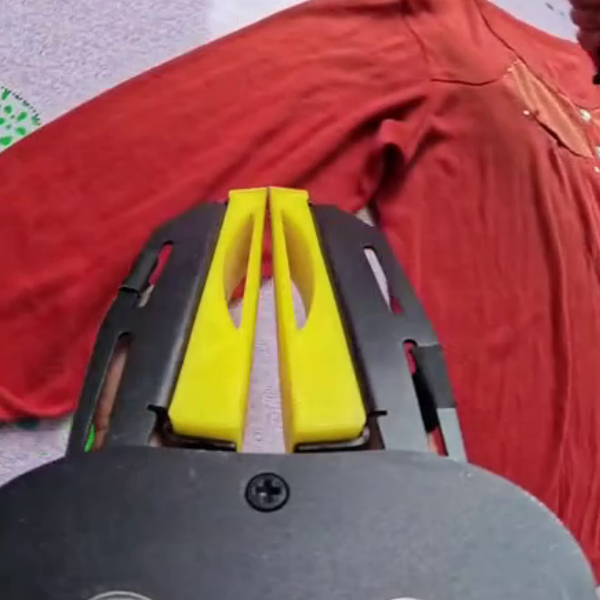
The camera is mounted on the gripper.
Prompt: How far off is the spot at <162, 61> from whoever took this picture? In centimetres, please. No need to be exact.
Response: Around 19 centimetres.

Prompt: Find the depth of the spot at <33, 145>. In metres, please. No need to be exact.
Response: It's 0.16 metres away.

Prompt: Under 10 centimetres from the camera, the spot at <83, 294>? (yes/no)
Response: no

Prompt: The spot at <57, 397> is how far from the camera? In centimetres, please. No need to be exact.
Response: Depth: 16 centimetres.

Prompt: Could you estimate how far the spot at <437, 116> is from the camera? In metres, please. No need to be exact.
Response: Around 0.24 metres.

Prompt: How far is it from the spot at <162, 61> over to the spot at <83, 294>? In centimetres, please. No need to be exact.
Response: It's about 15 centimetres.

